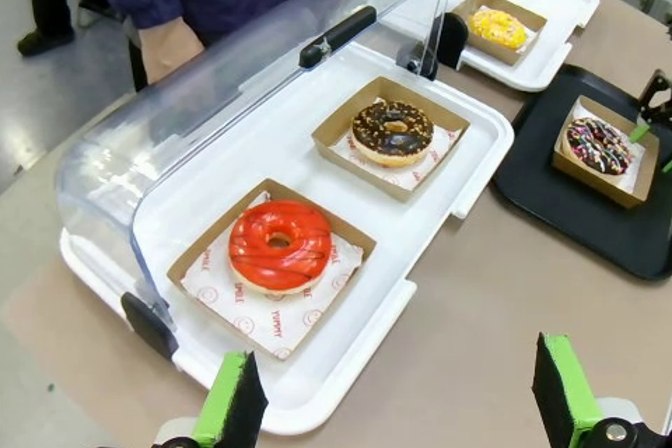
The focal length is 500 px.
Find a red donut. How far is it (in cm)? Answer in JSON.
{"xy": [280, 238], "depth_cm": 45.7}
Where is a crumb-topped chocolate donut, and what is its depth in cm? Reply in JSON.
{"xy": [392, 132], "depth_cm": 56.4}
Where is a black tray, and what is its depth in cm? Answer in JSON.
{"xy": [641, 238], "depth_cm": 56.3}
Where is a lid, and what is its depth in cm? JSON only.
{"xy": [109, 174], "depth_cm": 31.2}
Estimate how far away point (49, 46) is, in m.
1.78
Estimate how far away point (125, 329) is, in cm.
41.3
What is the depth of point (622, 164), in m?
0.61
